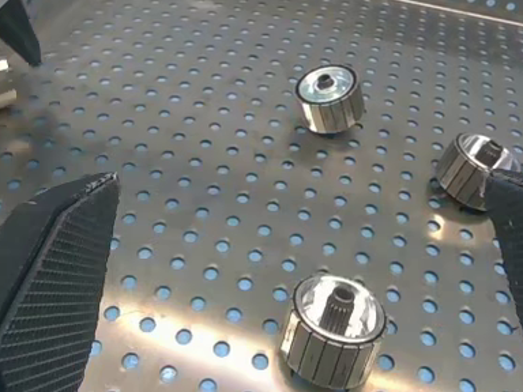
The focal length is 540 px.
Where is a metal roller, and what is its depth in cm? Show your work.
Pixel: (330, 90)
Endpoints: (320, 66), (342, 131)
Size in the image = sqrt((342 - 320)**2 + (131 - 66)**2) = 69 px
True size ~ 3.9 cm
Distance = focal length * true size / size in the image = 540 * 3.9 / 69 = 30.5 cm
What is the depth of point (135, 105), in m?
0.315
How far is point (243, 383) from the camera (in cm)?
20.5
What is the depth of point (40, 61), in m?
0.305
